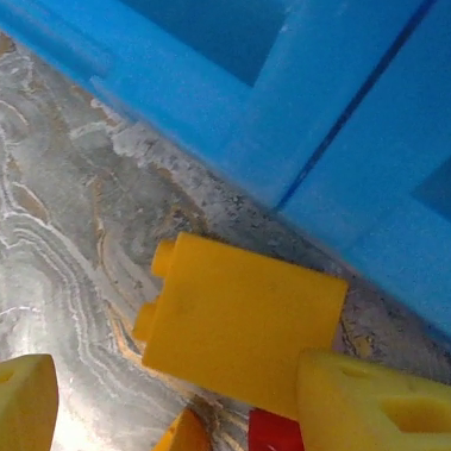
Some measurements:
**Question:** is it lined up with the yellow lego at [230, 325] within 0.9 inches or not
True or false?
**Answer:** true

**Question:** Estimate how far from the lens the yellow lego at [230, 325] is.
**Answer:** Around 3.9 inches.

